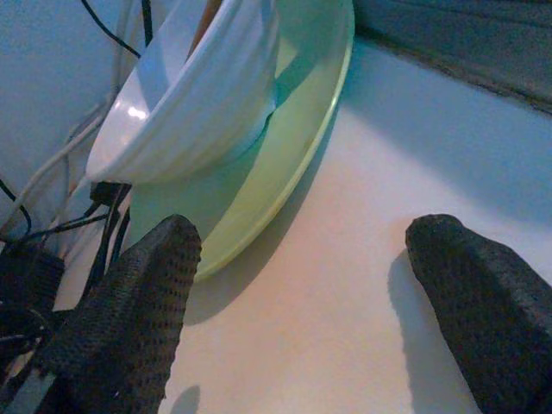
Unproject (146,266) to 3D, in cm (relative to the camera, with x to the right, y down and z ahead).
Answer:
(-2.7, 1.2, 7.2)

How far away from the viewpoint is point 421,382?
0.088 meters

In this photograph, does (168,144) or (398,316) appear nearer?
(398,316)

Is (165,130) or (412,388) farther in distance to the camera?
(165,130)

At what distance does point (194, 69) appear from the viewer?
13.3 centimetres

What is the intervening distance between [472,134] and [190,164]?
0.123 meters

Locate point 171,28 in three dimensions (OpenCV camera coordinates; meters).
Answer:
(-0.078, -0.129, 0.250)

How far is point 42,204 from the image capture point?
16.75 inches

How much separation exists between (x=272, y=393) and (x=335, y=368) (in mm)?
28

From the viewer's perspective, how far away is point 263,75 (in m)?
0.173

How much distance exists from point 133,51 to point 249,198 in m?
0.268

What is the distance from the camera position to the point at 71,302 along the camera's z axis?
1.149 ft

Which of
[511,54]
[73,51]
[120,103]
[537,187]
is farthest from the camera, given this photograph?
[73,51]

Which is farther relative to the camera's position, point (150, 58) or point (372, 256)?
point (150, 58)

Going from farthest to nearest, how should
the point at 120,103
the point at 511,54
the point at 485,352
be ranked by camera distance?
the point at 120,103, the point at 511,54, the point at 485,352

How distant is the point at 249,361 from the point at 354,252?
60 mm

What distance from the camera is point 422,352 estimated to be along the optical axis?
91 millimetres

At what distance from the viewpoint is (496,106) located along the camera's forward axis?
0.107 metres

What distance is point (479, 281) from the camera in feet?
0.222

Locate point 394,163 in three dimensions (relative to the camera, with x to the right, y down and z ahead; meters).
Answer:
(0.042, -0.016, 0.126)

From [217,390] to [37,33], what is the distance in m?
0.364

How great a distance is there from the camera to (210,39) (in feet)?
0.431
